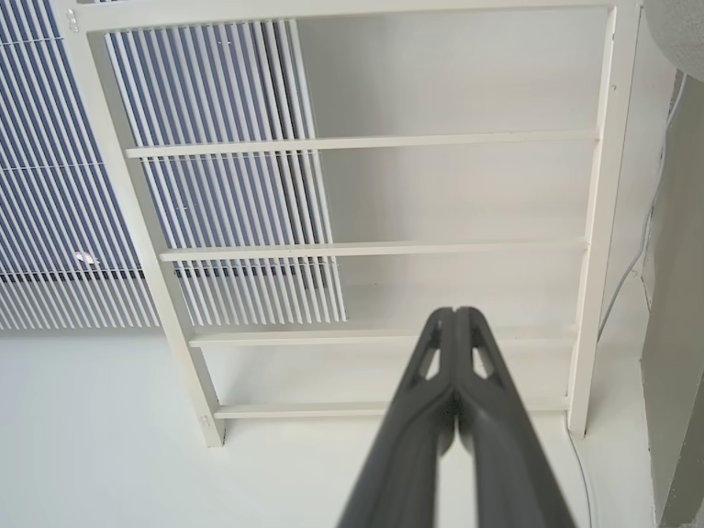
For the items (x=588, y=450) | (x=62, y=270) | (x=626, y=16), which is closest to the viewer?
(x=626, y=16)

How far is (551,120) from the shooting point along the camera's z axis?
2.922ft

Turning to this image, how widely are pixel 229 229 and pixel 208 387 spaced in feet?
1.190

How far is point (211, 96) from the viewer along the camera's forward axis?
850mm

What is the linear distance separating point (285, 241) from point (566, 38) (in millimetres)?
677

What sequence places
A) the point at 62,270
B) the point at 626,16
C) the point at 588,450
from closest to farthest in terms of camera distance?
the point at 626,16
the point at 588,450
the point at 62,270

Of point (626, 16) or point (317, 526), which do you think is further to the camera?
point (317, 526)

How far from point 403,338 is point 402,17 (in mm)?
624

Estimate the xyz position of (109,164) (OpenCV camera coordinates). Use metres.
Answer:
(-0.405, -0.169, 0.860)

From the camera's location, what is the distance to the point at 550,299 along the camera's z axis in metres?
1.022

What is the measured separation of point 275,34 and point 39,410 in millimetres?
1077

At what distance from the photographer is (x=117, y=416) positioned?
3.866 feet

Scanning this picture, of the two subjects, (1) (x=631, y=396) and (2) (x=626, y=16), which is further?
(1) (x=631, y=396)

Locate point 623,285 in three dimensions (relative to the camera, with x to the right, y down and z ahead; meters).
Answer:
(0.649, 0.048, 0.976)

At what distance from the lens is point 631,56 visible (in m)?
0.606

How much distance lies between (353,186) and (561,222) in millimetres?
482

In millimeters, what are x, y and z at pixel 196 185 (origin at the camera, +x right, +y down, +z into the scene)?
(-278, -144, 907)

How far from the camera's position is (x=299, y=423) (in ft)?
3.486

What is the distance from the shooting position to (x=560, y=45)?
832 millimetres

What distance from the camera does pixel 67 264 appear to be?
123.0 centimetres

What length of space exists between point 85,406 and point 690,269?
1378mm

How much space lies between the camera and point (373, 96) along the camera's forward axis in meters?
0.960
